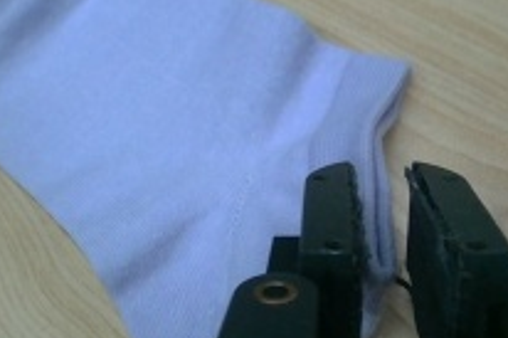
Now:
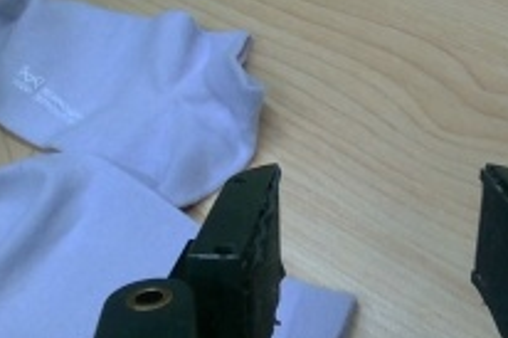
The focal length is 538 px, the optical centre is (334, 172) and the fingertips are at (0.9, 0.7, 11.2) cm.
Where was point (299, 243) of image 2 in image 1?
[344, 14]
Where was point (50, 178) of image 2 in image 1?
out of view
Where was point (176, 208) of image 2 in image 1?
out of view
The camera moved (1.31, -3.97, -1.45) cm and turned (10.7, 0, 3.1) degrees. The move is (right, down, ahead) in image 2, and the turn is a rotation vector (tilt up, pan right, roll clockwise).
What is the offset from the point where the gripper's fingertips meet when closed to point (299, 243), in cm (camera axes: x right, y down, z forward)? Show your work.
Same point in image 1: (344, 14)
Lens distortion: small
With the camera's turn undone = (344, 14) rotated by (-10.7, 0, -3.1) degrees = (338, 118)
Parallax in y = 118 − 243 = -125 px
Pixels from centre = 118 − 172 = -54 px
Depth = (focal length × move down − pixels from centre × move ahead) / parallax = (538 × (-3.97) − (-54) × (-1.45)) / (-125) = (-2135.86 − 78.3) / (-125) = -2214.16 / (-125) = 17.7 cm
Right of the camera = (x − centre x) × depth / focal length = (299 − 334) × 17.7 / 538 = -1.2 cm
Down from the camera = (y − centre y) × depth / focal length = (243 − 172) × 17.7 / 538 = 2.3 cm
Offset = (right, down, depth) − fingertips = (-1.2, 2.3, 17.7) − (0.9, 0.7, 11.2) = (-2.1, 1.6, 6.5) cm
Would closing now pinch that exact spot? no
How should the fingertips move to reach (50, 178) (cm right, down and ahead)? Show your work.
Same point in image 1: out of view, so can't triangulate
Depth ≈ 19.8 cm
Right of the camera = (x − centre x) × depth / focal length = (50 − 334) × 19.8 / 538 = -10.5 cm
Down from the camera = (y − centre y) × depth / focal length = (178 − 172) × 19.8 / 538 = 0.2 cm
Offset = (right, down, depth) − fingertips = (-10.5, 0.2, 19.8) − (0.9, 0.7, 11.2) = (-11.4, -0.5, 8.6) cm
Would closing now pinch that exact spot? no
